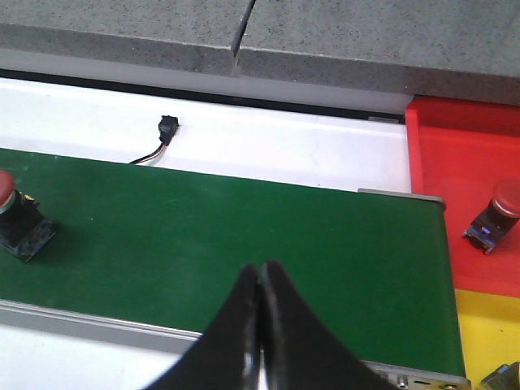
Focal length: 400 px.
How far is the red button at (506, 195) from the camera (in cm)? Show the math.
Physical span ~ 3.4 cm
Endpoints: (506, 179), (506, 215)
Span in the image = 215 - 179 = 36 px
Depth = focal length * physical span / span in the image = 400 * 3.4 / 36 = 37.8 cm
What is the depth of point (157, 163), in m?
0.48
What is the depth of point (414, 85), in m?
0.46
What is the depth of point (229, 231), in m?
0.35
